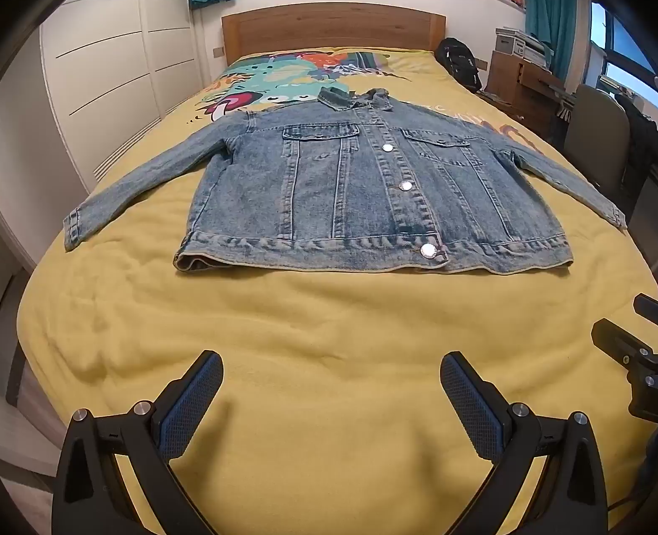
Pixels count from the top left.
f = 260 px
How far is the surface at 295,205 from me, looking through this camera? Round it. 29 centimetres
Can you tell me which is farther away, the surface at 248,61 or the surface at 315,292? the surface at 248,61
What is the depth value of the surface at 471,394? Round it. 7 centimetres
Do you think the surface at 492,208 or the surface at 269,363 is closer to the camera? the surface at 269,363
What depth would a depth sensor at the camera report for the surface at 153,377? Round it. 16 centimetres
